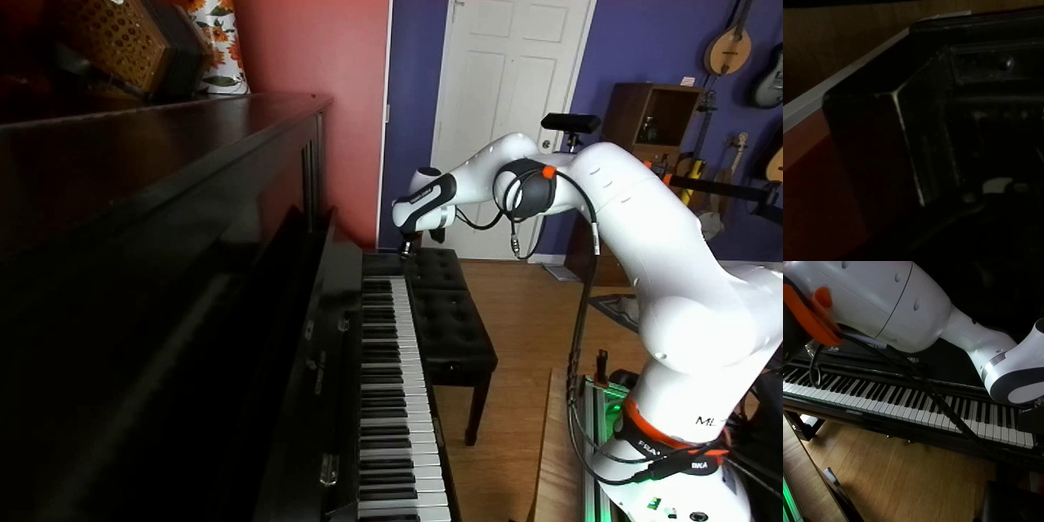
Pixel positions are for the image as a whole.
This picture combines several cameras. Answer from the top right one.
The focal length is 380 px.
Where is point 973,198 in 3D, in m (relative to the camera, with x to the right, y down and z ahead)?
(0.019, 0.022, 0.118)

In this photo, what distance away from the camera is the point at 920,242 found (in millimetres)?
99

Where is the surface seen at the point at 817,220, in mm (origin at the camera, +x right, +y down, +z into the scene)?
(-106, 100, 431)

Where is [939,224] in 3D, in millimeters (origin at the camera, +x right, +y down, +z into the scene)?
(8, 26, 106)

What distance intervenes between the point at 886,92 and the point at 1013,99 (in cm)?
7.8

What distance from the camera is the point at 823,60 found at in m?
1.18

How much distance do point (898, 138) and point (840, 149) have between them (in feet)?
0.12

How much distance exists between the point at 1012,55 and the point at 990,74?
0.02 metres

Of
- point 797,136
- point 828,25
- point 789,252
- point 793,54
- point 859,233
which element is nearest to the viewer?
point 789,252

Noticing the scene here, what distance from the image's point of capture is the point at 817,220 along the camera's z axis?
431 millimetres

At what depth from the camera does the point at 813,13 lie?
1.11 meters

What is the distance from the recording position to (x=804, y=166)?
415 mm

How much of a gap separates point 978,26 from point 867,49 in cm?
88.4

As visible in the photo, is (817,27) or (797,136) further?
(817,27)

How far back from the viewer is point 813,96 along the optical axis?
57.2cm

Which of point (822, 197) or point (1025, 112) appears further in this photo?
point (822, 197)

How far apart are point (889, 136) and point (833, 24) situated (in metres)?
1.00

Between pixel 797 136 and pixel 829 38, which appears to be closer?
pixel 797 136

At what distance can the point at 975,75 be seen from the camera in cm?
23.4

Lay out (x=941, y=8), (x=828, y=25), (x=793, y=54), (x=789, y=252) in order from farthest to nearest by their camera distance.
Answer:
(x=793, y=54)
(x=828, y=25)
(x=941, y=8)
(x=789, y=252)

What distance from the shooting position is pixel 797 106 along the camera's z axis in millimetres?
542

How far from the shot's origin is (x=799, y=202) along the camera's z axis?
407mm

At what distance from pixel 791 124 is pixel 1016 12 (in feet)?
1.14
